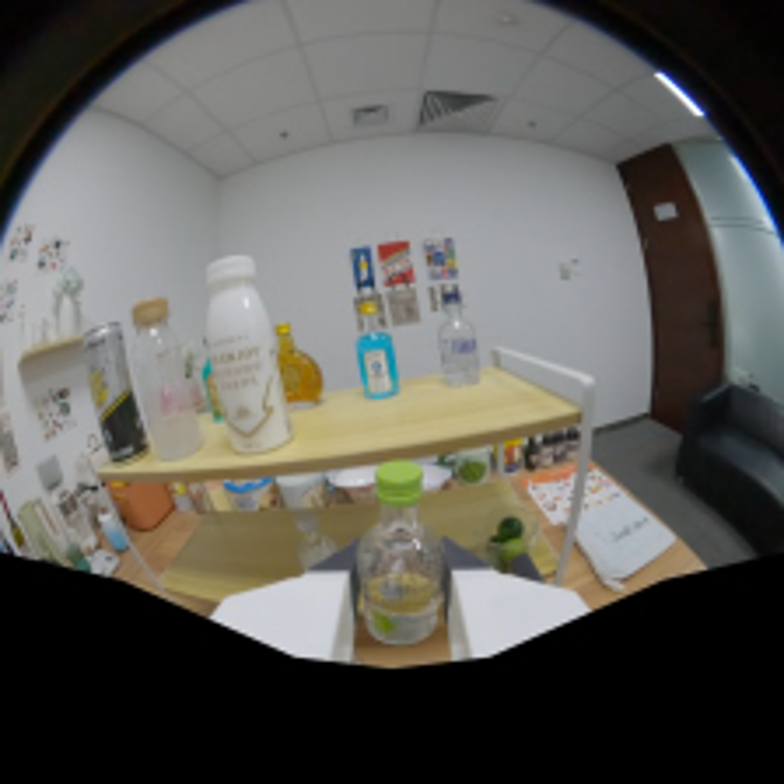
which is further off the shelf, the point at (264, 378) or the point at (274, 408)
It's the point at (264, 378).

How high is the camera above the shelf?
The camera is at 78 mm.

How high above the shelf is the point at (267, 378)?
It's 53 mm up.

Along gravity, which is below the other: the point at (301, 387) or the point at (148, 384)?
The point at (301, 387) is lower.

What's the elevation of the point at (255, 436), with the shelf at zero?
It's 15 mm up.

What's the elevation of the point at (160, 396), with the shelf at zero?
Its height is 58 mm.

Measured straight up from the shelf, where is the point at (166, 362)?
It's 83 mm up.

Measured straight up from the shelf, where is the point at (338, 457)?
It's 0 mm up.

